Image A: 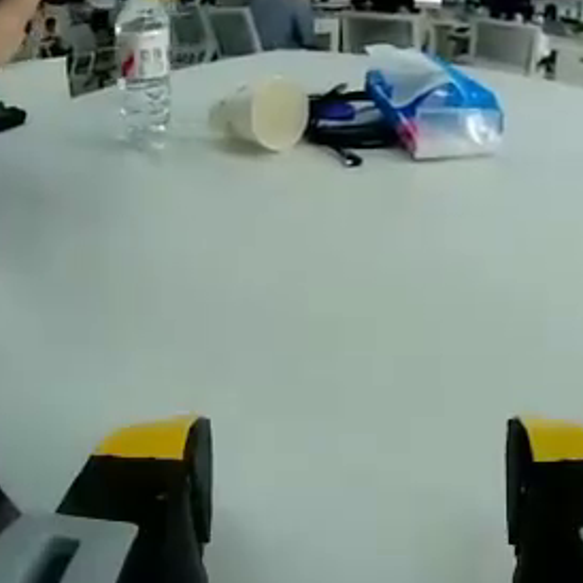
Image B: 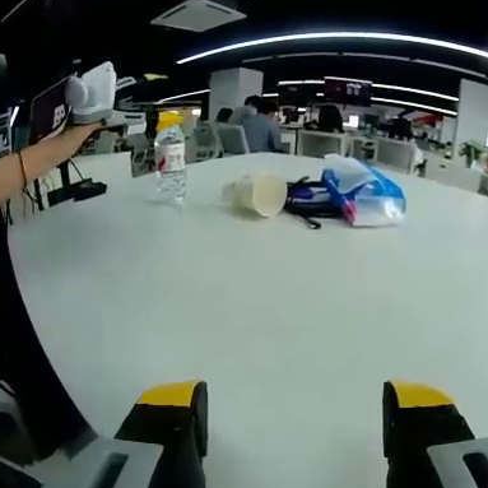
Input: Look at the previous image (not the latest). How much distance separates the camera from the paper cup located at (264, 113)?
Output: 16 inches
